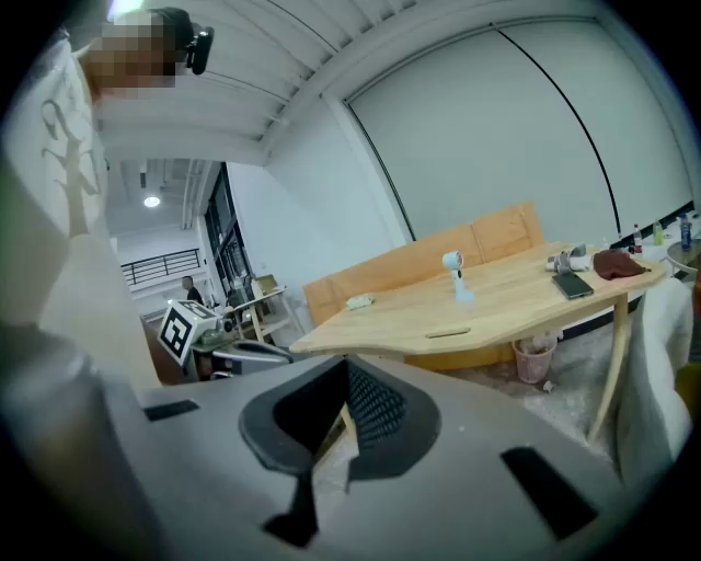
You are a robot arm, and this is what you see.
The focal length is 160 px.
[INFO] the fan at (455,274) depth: 0.54 m
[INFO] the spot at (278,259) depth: 2.05 m
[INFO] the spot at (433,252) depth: 1.02 m
